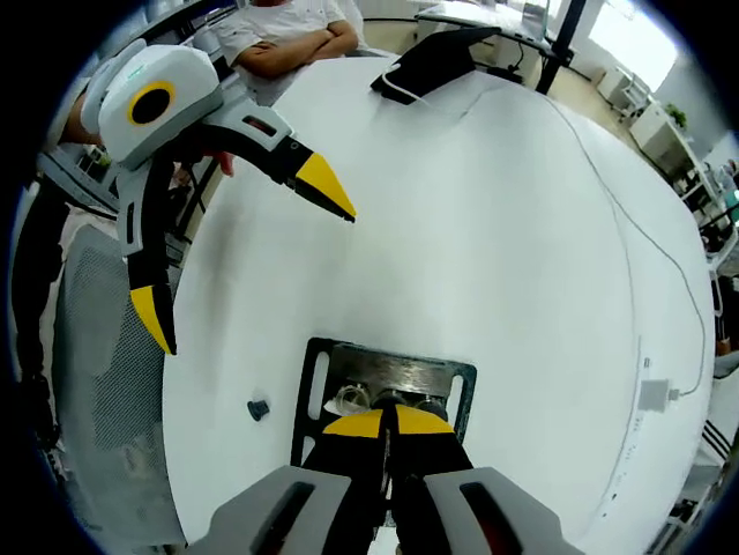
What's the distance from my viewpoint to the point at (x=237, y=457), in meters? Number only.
0.166
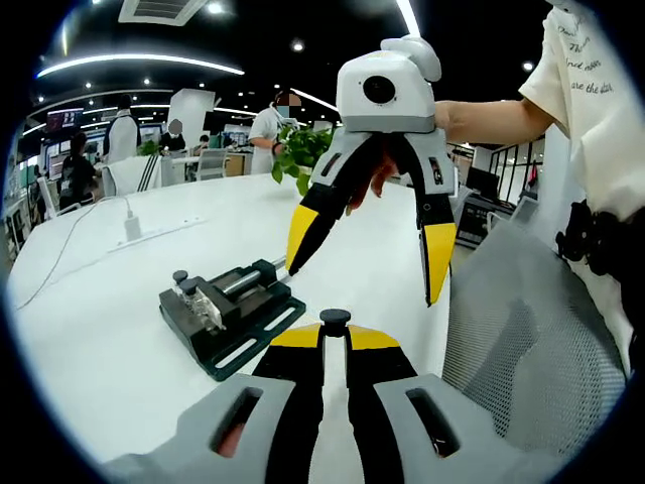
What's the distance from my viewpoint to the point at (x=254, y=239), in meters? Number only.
0.431
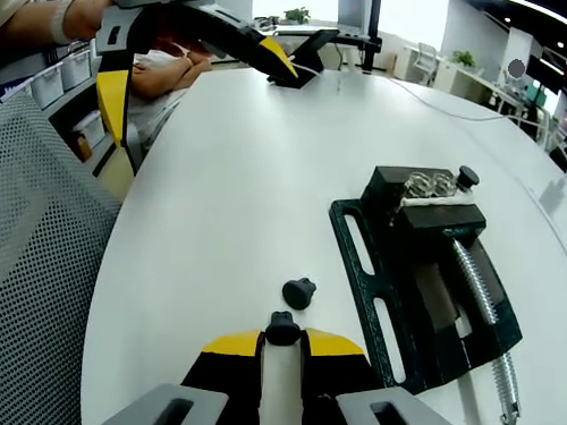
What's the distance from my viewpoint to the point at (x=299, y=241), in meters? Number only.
0.168
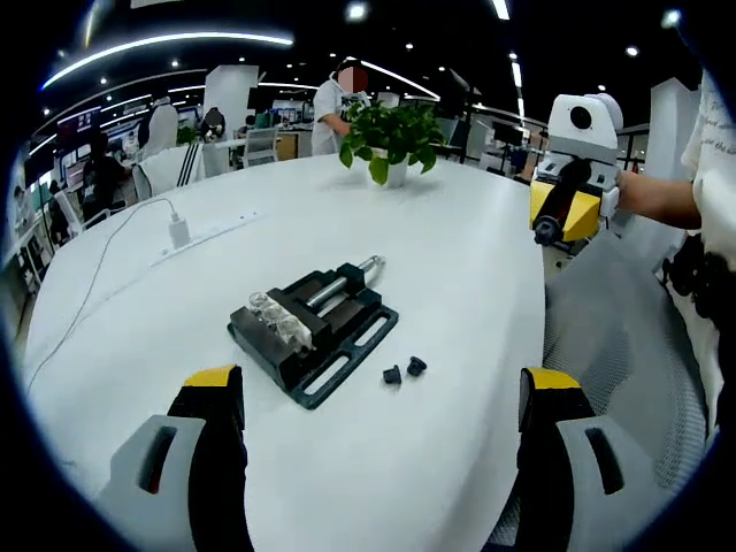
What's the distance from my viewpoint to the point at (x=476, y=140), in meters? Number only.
4.473
